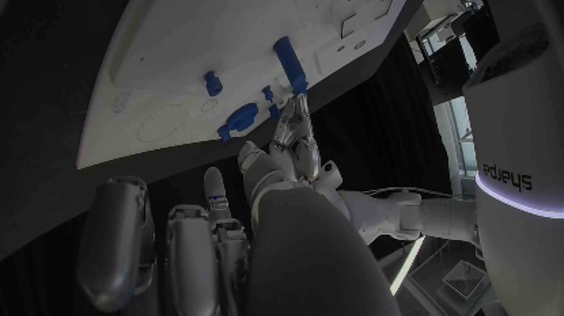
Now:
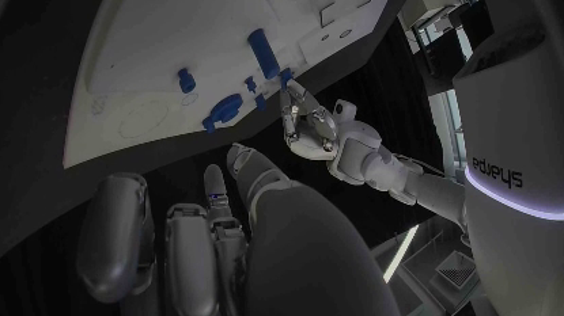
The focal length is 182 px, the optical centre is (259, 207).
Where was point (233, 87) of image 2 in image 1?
[250, 96]
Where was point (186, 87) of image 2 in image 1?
[213, 90]
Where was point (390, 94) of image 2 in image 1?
[396, 104]
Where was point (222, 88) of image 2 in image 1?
[240, 97]
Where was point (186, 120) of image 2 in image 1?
[203, 127]
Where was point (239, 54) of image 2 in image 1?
[263, 62]
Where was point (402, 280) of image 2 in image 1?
[409, 291]
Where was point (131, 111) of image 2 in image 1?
[151, 114]
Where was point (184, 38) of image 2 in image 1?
[215, 39]
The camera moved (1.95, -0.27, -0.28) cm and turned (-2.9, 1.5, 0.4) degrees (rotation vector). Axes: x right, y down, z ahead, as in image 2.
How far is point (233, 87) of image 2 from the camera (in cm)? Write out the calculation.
In image 1: (250, 96)
Lens distortion: too large to triangulate
Estimated depth ≈ 25.6 cm
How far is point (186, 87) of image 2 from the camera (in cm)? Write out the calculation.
In image 1: (213, 90)
Lens distortion: too large to triangulate
Estimated depth ≈ 13.4 cm
